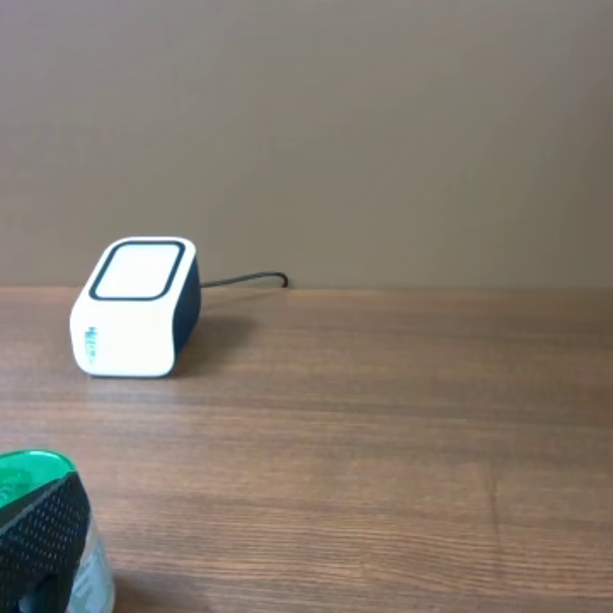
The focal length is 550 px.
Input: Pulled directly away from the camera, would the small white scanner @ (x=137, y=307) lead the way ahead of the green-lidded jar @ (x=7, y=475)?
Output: yes
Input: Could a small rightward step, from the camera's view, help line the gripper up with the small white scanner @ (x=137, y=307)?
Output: no
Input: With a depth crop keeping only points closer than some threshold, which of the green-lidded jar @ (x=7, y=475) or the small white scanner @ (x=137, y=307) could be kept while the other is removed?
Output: the green-lidded jar
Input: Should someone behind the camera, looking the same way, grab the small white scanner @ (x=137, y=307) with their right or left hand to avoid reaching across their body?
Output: left
